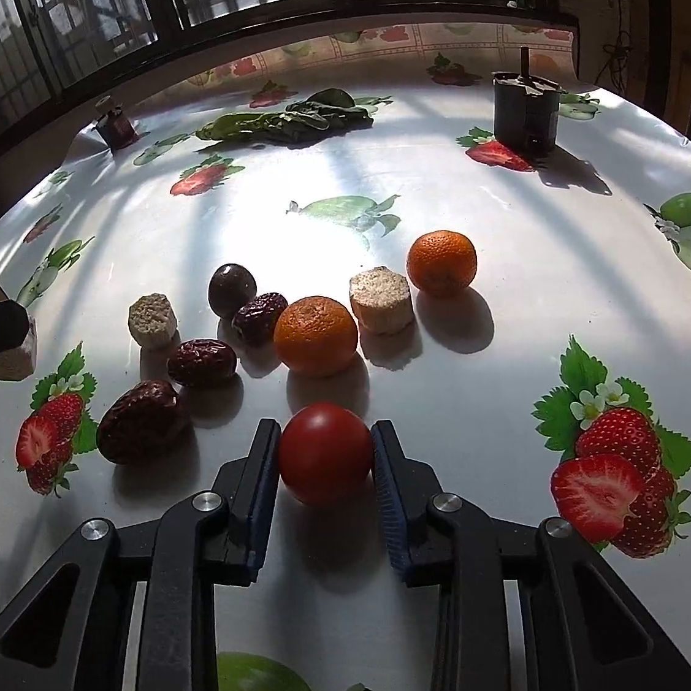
Imagine sliding the beige chunk seen at (380,292) to where the orange seen at (315,336) is: how far left/right, up/down and forward/back does it go, by the camera's axes? Measure in inches.

left: 1.1 inches, down: 0.7 inches and back: 0.7 inches

If the gripper fingers can only open to 0.7 inches, is the orange seen at (315,336) too wide to fit between them? Reply YES or NO.

YES

